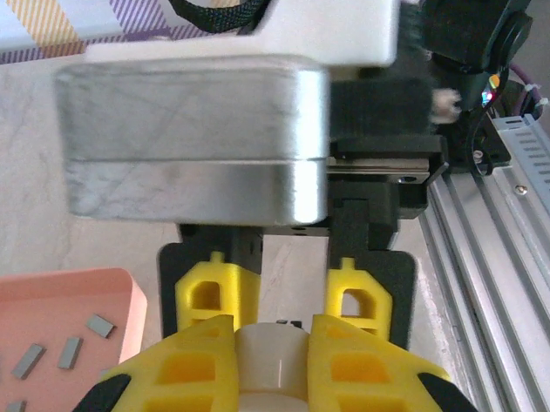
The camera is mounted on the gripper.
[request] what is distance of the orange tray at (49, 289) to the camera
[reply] 31.4 cm
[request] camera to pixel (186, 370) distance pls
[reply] 6.4 cm
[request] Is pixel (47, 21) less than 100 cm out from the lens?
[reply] yes
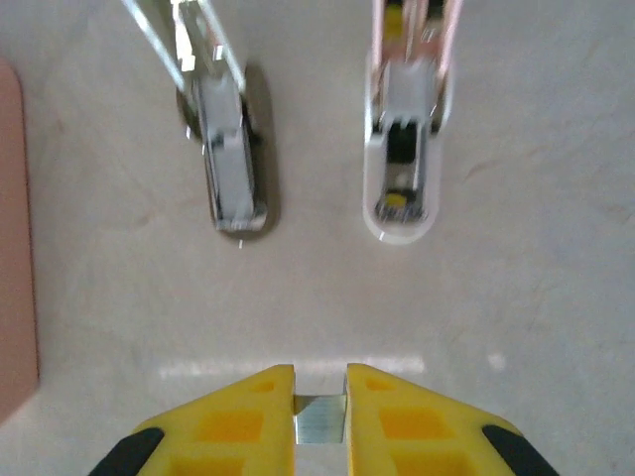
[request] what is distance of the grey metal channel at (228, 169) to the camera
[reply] 14.1 cm
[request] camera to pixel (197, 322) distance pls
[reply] 17.3 cm
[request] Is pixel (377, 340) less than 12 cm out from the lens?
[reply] no
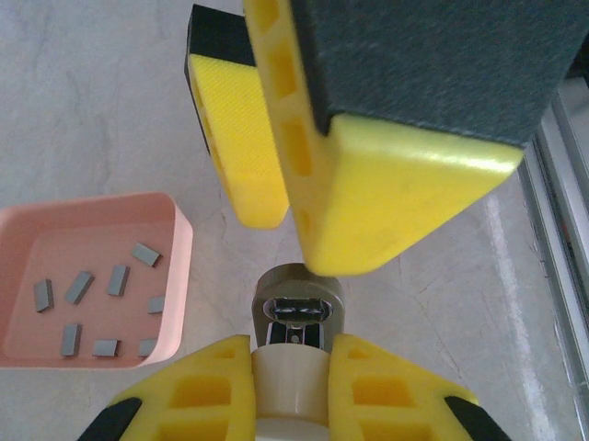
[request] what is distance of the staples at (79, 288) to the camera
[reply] 30.6 cm
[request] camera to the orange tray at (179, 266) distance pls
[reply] 27.5 cm
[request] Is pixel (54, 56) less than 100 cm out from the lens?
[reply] yes
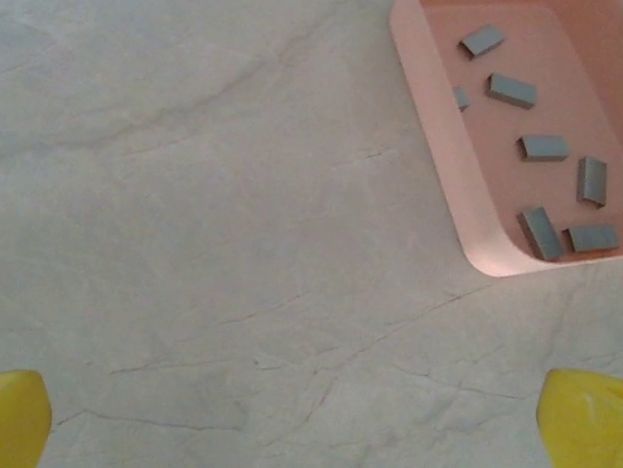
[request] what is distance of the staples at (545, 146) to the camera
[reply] 26.6 cm
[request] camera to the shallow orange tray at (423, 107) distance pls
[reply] 25.3 cm
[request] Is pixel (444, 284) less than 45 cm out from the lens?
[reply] yes
